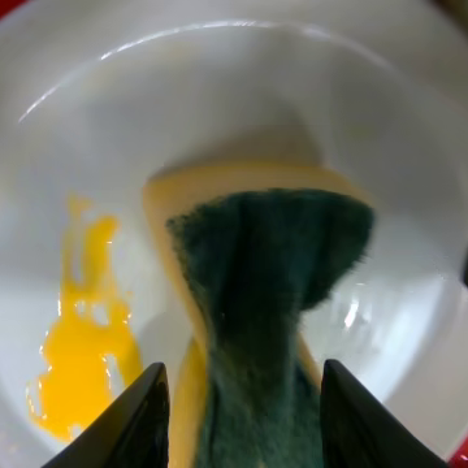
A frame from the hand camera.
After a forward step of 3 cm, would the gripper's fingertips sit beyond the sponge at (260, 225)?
Yes.
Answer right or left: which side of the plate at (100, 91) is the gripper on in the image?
right
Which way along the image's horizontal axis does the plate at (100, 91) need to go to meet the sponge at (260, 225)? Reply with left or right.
right
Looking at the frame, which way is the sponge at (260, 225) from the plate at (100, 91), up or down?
down
